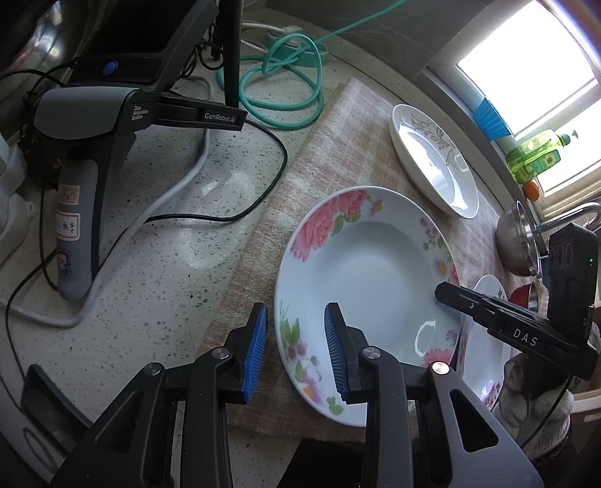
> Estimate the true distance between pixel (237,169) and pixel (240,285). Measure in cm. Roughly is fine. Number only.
12
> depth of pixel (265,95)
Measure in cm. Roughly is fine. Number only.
24
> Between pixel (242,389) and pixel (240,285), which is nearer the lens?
pixel (242,389)
